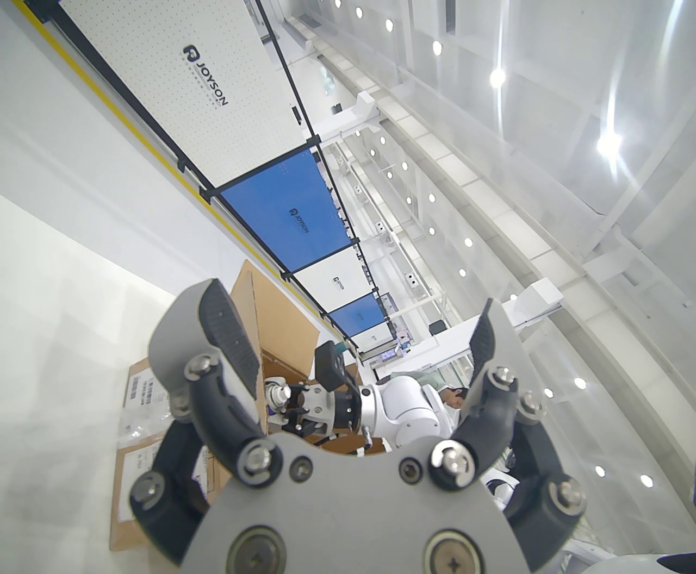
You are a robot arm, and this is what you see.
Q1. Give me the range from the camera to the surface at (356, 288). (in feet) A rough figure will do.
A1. Approx. 14 feet.

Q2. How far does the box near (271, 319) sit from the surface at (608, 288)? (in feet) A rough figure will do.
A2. Approx. 19 feet.

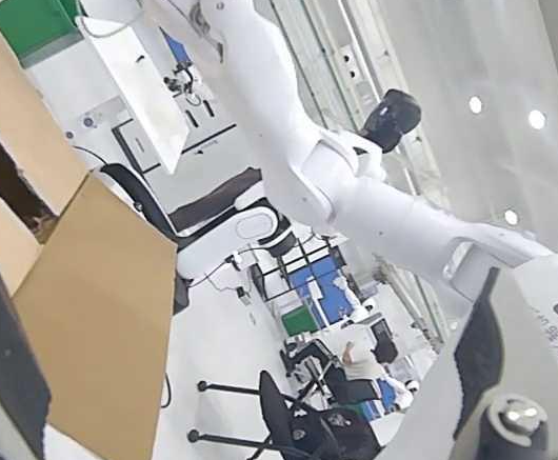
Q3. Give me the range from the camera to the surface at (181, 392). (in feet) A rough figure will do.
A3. Approx. 9 feet.

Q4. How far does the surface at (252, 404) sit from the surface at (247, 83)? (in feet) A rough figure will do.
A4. Approx. 11 feet.

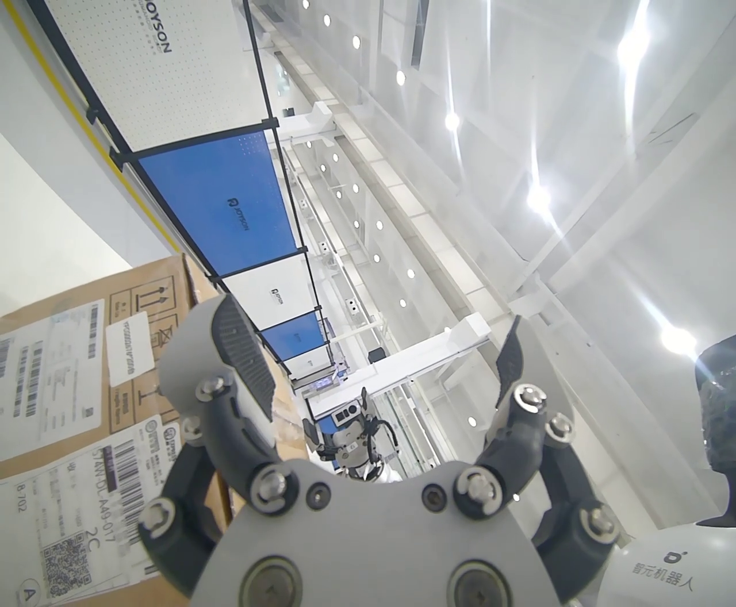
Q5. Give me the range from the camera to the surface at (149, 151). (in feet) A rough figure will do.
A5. Approx. 6 feet.

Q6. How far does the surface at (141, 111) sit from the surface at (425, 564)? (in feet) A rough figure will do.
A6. Approx. 8 feet.

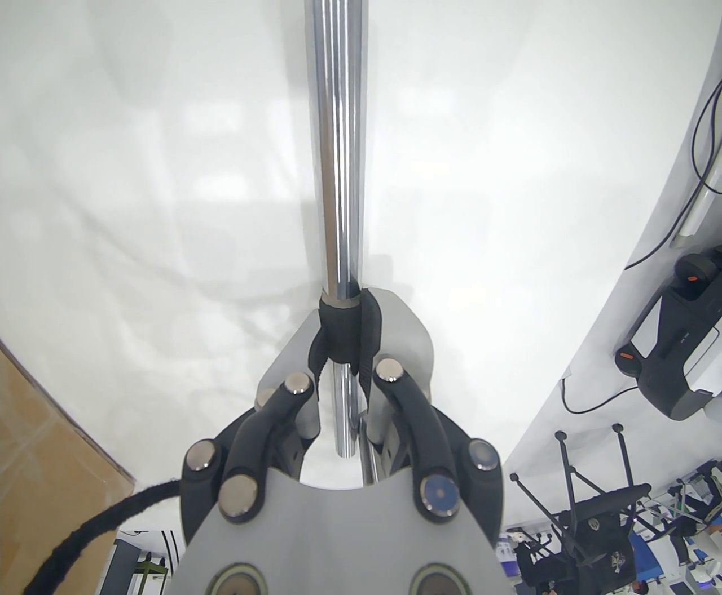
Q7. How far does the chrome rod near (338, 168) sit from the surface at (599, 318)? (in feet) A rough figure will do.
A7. Approx. 4 feet.

